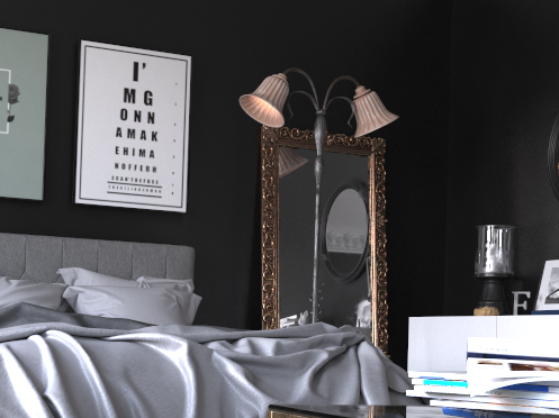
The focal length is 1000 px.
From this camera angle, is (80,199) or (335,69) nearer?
(80,199)

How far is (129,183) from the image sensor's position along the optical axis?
6519 millimetres

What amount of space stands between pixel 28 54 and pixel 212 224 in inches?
63.9

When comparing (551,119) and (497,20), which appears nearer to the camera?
(551,119)

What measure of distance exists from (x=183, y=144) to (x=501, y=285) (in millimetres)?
2313

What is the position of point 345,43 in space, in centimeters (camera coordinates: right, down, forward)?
(47, -119, 741)

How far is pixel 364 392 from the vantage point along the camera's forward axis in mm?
3965

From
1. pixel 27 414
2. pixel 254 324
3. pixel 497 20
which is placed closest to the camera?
pixel 27 414

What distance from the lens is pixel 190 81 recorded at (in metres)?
6.78

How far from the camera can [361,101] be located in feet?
21.6

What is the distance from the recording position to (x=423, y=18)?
7.73m

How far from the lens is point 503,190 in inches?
279

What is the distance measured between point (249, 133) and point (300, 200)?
0.59m

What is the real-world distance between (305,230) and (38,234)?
6.11 feet

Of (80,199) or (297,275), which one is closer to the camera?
(80,199)

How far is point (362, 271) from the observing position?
7157 millimetres

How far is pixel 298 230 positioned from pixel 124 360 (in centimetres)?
338

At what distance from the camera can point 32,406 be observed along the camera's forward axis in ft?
11.0

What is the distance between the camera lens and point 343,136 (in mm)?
7292

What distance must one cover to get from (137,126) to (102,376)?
3231mm

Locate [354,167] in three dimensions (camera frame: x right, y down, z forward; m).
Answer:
(0.54, -0.29, 7.29)

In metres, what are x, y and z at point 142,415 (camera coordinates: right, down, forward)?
(-0.49, 0.74, 3.53)

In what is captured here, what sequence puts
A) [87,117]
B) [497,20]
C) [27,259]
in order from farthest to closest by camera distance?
[497,20], [87,117], [27,259]
